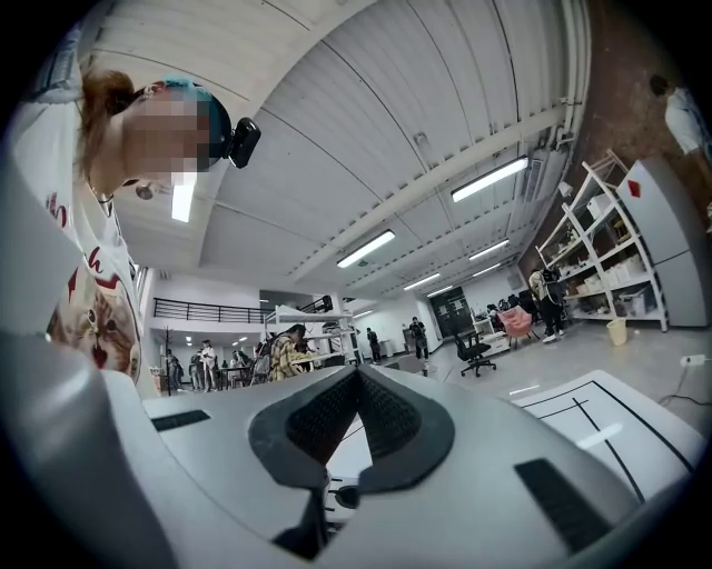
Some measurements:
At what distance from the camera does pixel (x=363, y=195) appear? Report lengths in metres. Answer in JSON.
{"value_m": 2.20}

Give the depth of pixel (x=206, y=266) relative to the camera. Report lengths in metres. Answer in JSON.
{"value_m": 2.64}

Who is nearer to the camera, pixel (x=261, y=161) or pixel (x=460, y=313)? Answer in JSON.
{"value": "pixel (x=261, y=161)"}

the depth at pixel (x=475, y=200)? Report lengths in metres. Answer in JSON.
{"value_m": 2.63}

